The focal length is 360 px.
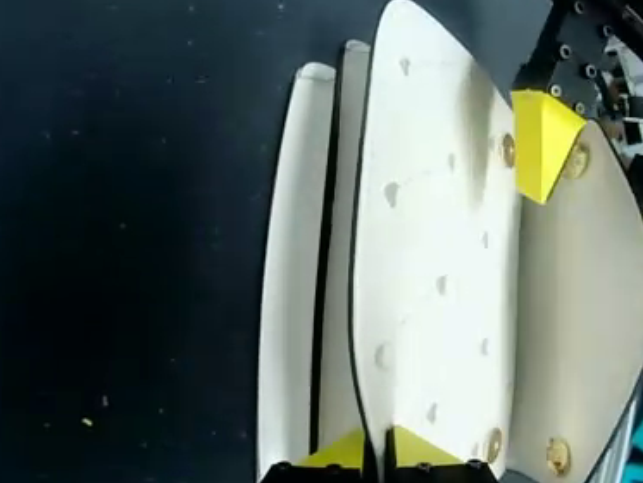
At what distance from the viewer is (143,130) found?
0.118 meters

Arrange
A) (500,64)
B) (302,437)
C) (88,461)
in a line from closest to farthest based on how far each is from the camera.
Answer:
(88,461)
(302,437)
(500,64)

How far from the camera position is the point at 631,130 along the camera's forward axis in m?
2.008

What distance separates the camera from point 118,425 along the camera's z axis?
9.8 centimetres

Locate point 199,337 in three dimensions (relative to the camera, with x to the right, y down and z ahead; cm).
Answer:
(-4.4, 3.2, 12.0)

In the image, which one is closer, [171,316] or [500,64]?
[171,316]

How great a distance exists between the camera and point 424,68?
130 mm

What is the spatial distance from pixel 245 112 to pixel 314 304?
8.2 centimetres

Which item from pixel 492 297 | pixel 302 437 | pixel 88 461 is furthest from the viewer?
pixel 492 297

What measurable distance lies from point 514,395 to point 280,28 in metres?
0.219

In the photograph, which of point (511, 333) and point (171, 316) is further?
point (511, 333)

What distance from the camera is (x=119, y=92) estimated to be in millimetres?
114

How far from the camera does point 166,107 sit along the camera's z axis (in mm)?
123

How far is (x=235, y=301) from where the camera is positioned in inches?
5.11

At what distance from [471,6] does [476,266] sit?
0.265 metres

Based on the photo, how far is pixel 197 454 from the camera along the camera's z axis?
0.111 meters

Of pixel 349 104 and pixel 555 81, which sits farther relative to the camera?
pixel 349 104

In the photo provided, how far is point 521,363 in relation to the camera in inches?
6.19

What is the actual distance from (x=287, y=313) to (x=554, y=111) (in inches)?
4.86

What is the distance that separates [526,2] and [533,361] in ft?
1.567

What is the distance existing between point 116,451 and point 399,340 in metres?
0.105

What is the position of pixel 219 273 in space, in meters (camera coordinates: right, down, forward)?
(-0.037, 0.011, 0.128)

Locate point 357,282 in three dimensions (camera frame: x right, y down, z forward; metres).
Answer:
(0.010, 0.011, 0.102)
